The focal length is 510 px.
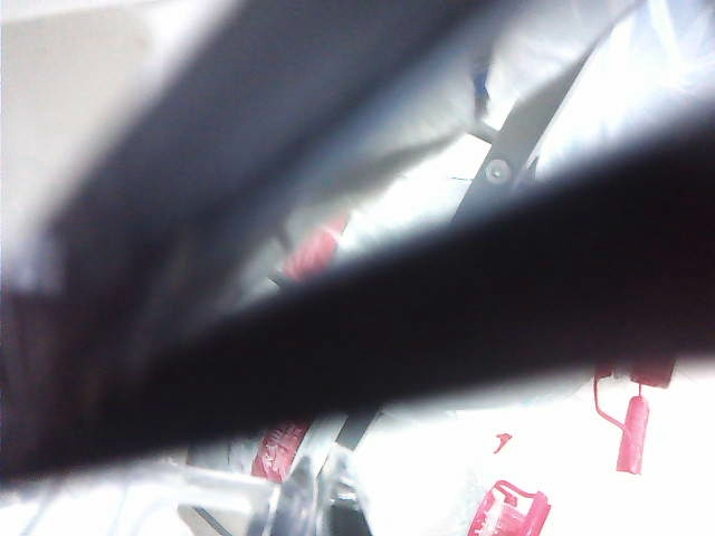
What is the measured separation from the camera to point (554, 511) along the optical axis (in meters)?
0.533
